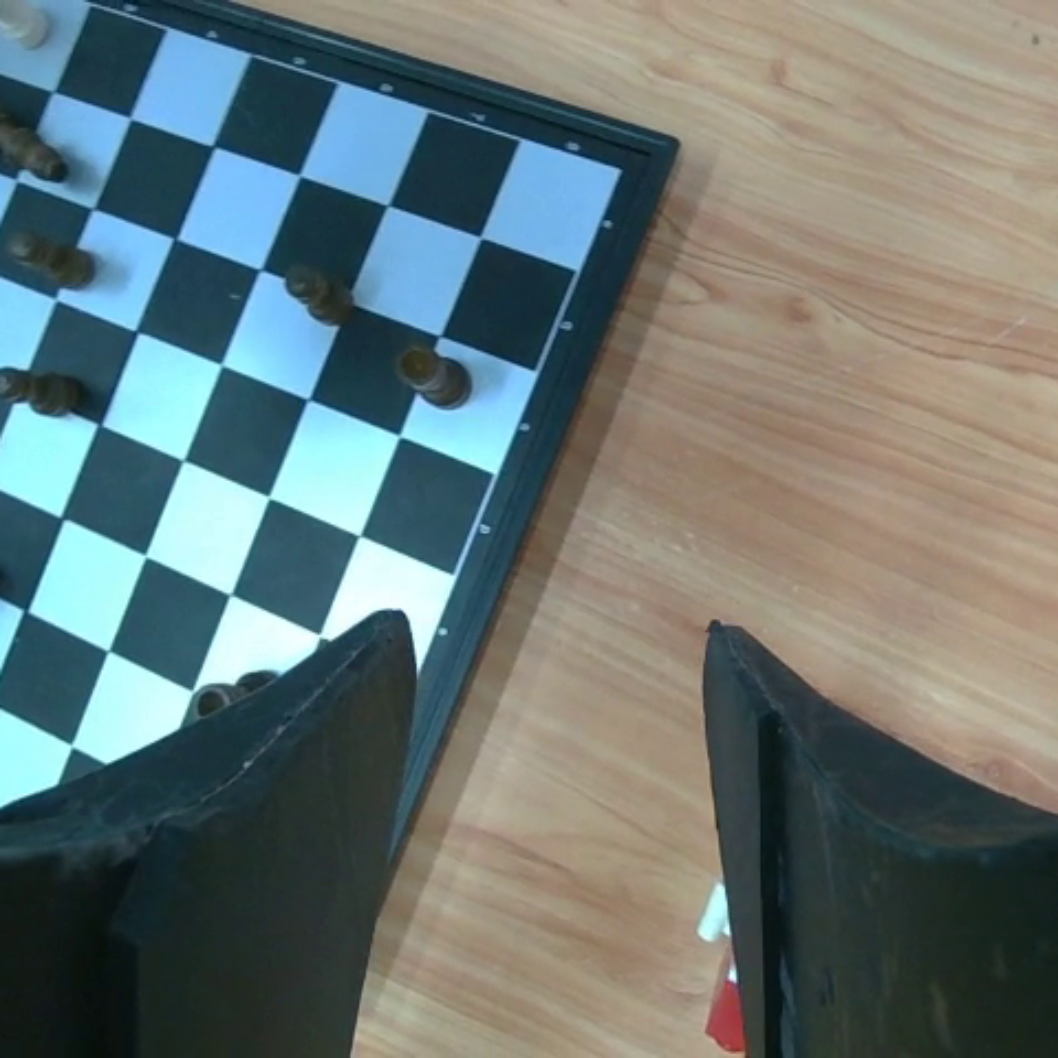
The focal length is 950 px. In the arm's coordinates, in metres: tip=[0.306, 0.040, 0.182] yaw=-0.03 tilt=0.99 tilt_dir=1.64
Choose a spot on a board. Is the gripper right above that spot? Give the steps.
Board: at (219, 441)
Where the gripper would land: (656, 629)
Offset right in the image ≈ -0.148 m
Offset up in the image ≈ 0.065 m
Image right, in the arm's axes = (cos(yaw), sin(yaw)) = (cos(-0.03), sin(-0.03)) = (1.000, -0.030)
Image up, in the arm's axes = (-sin(yaw), cos(yaw)) = (0.030, 1.000)
Move = offset right · image right + offset up · image up = -0.148 · (1.000, -0.030) + 0.065 · (0.030, 1.000) = (-0.146, 0.069) m
New position = tip + move = (0.306, 0.040) + (-0.146, 0.069) = (0.160, 0.109) m
Length of the move = √((-0.146)² + 0.069²) = 0.161 m
Lined up (within 0.02 m)? 0.161 ≥ 0.02, so no
